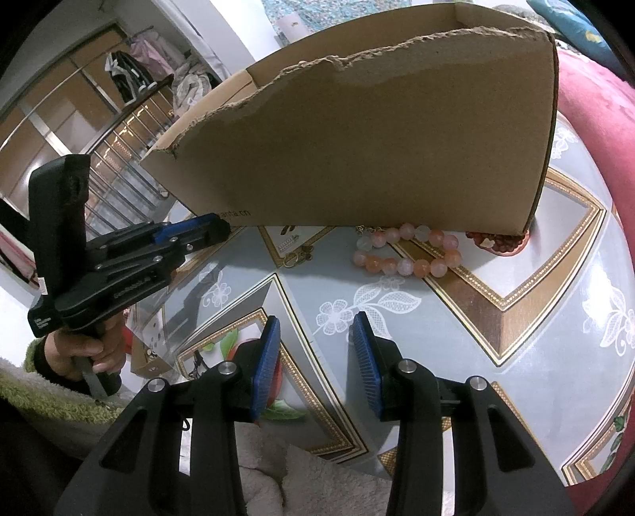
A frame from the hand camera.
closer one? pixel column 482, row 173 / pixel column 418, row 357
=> pixel column 482, row 173
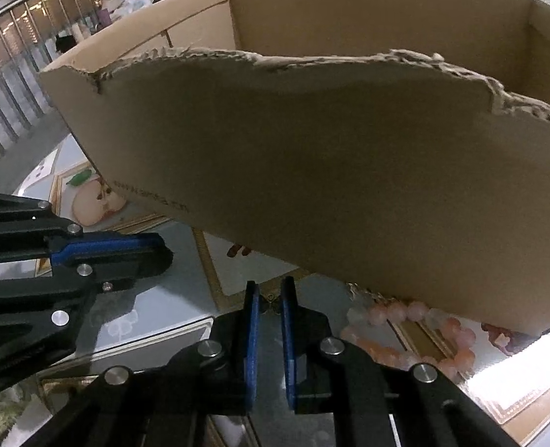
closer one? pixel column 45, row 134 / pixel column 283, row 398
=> pixel column 283, row 398
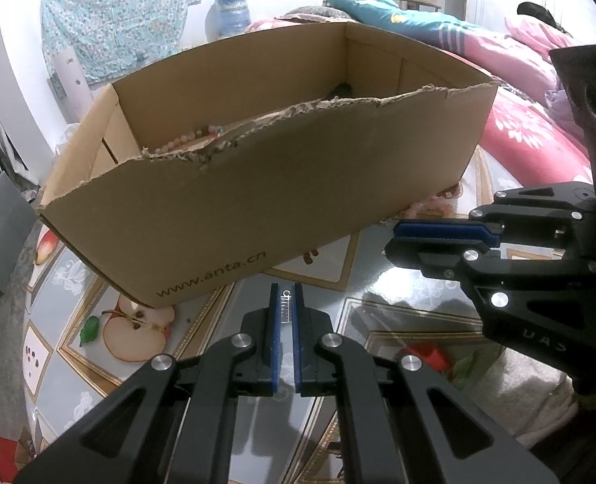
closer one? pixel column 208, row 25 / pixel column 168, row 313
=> pixel column 168, row 313
